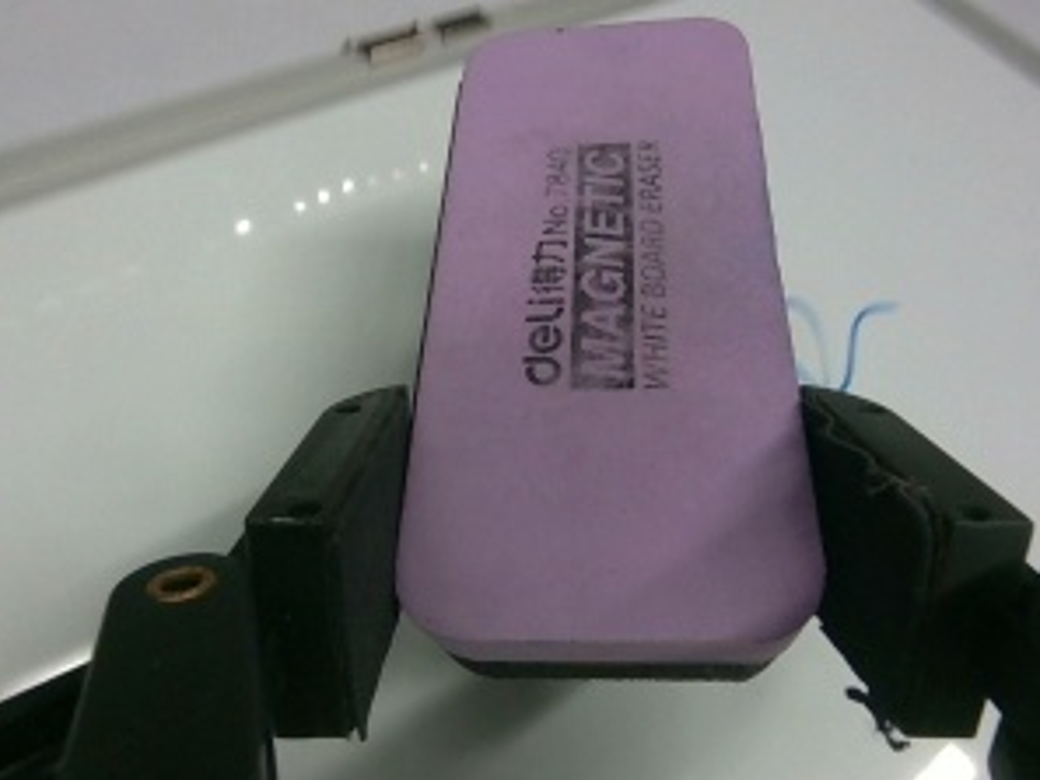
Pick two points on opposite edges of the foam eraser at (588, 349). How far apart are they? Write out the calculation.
Actual span ~ 4.8 cm
Edge pixels: (425, 349), (789, 349)
Span in the image = 789 - 425 = 364 px
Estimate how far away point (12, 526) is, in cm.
13.4
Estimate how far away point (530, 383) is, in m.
0.099
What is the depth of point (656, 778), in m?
0.133
